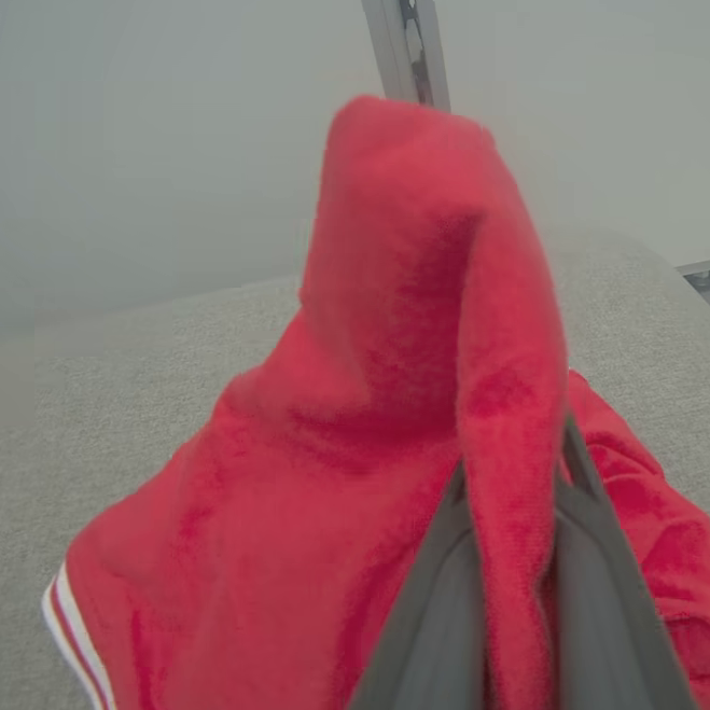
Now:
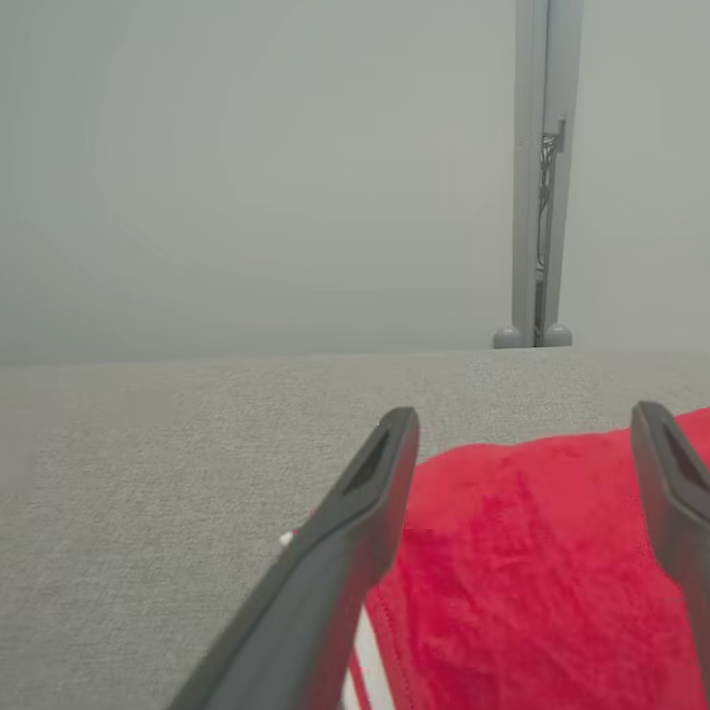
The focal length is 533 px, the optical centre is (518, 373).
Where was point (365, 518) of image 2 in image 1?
on the gripper
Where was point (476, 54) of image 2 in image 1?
out of view
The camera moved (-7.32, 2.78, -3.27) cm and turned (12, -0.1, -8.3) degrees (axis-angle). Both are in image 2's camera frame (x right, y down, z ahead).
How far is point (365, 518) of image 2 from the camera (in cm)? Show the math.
Same point in image 1: it moves with the camera, so can't triangulate
Depth ≈ 8.6 cm
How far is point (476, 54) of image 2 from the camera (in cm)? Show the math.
Same point in image 1: out of view, so can't triangulate
Depth ≈ 57.0 cm
